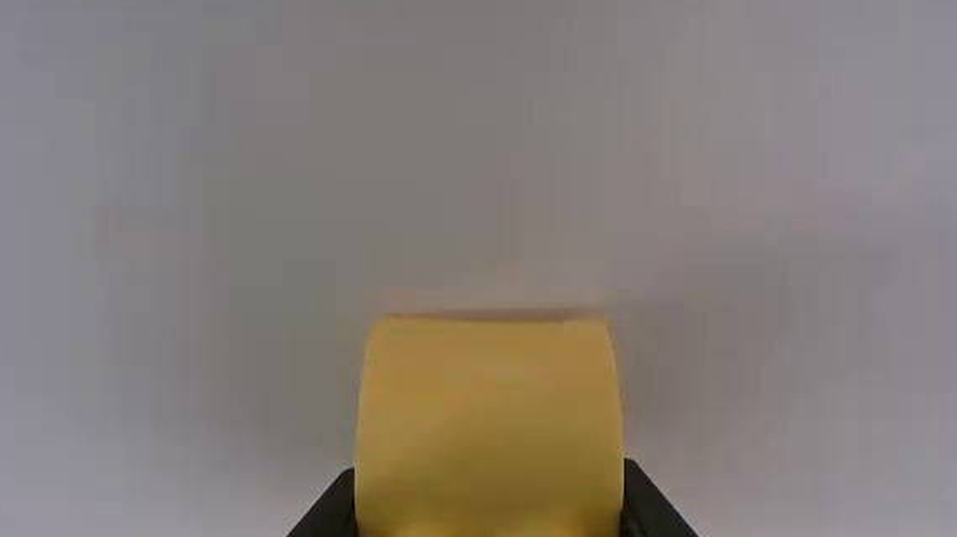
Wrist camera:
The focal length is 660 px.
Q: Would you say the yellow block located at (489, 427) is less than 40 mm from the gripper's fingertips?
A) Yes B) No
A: A
